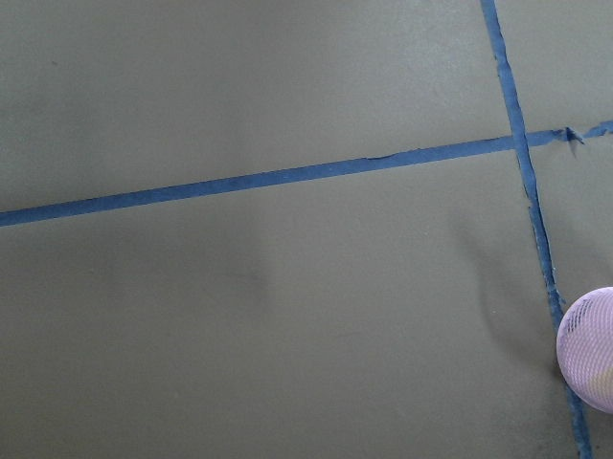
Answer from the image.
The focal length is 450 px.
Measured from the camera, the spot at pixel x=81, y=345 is 30 centimeters away.
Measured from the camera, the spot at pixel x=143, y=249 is 31 centimeters away.
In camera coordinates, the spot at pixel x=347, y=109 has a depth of 32 centimeters.
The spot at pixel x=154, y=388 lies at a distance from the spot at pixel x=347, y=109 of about 24 centimeters.
